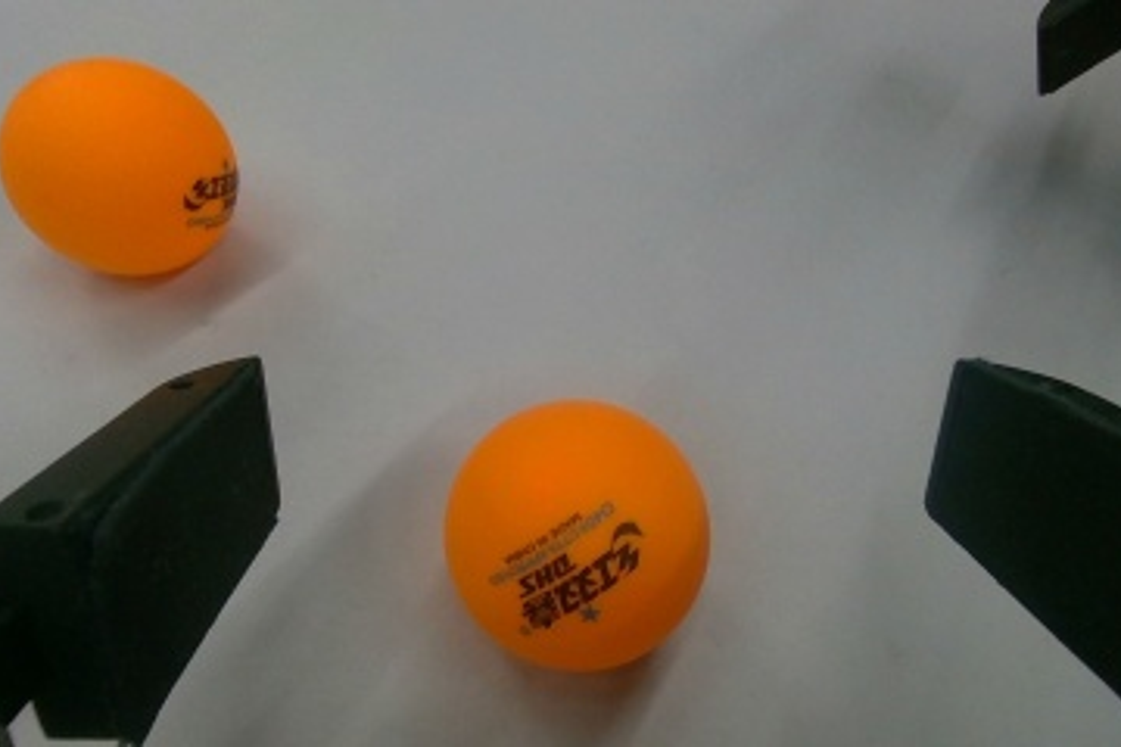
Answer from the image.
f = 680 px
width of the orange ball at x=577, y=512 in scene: 0.04 m.
